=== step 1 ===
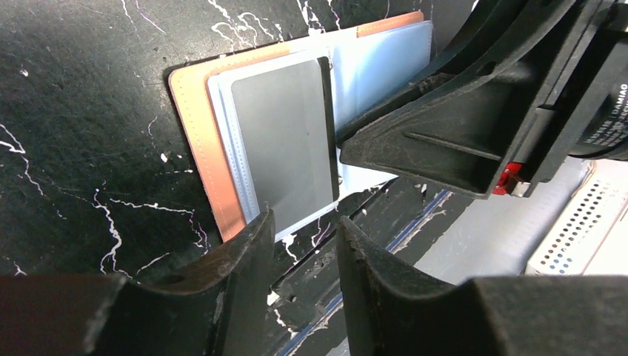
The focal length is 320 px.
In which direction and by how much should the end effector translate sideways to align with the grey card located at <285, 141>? 9 mm to the left
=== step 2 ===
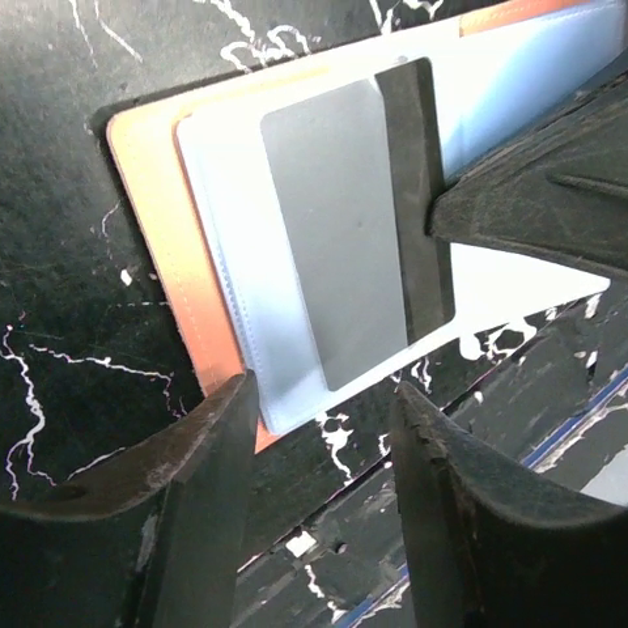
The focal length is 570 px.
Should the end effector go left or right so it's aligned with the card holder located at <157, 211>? left
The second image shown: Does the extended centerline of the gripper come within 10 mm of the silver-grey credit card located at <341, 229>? no
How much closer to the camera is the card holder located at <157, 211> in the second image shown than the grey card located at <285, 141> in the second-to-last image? 26 mm
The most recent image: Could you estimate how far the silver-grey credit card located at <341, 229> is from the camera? 159 mm
